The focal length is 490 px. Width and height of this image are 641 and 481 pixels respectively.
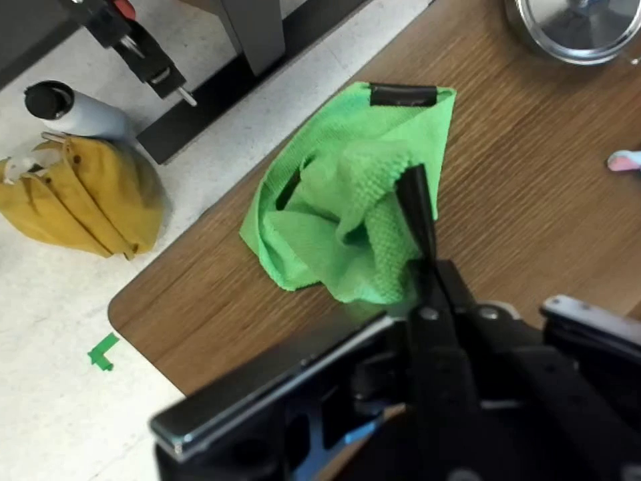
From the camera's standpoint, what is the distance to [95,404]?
107.9 cm

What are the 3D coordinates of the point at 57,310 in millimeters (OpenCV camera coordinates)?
(-537, 145, 1046)

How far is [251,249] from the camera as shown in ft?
1.151

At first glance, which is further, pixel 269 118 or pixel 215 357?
pixel 269 118

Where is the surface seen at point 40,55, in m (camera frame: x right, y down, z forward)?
(-0.528, -0.351, 0.970)

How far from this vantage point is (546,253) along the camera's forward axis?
1.180 feet

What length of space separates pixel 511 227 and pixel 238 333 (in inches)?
8.54

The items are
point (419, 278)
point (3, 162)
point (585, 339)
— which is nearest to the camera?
point (585, 339)

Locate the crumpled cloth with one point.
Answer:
[347, 201]

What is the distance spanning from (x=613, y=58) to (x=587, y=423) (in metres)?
0.352

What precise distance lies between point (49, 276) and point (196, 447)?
1.088 meters

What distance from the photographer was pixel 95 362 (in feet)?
3.480

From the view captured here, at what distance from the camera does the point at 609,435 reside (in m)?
0.080

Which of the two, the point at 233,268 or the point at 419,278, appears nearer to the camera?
the point at 419,278

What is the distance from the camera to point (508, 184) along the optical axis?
0.354 meters

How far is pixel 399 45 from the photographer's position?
34.3 cm

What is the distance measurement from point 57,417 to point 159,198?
1.718ft

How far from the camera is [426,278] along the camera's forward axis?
153 millimetres
